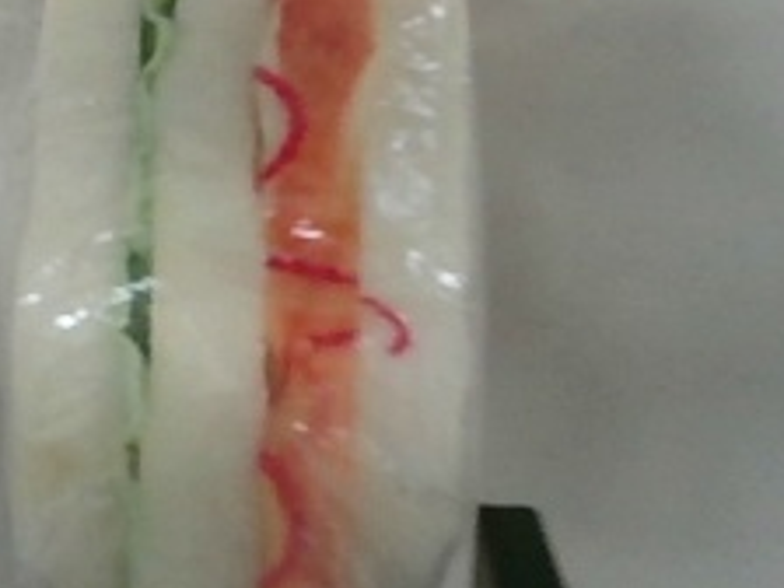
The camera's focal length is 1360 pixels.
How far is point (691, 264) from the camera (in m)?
0.21
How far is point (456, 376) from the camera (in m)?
0.14
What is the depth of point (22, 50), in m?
0.20
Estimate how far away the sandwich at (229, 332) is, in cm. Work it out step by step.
Real size ~ 5.0 cm
Edges: (8, 332), (481, 332)
Size in the image = 481 - 8 = 473 px
Depth = focal length * real size / size in the image = 1360 * 5.0 / 473 = 14.4 cm
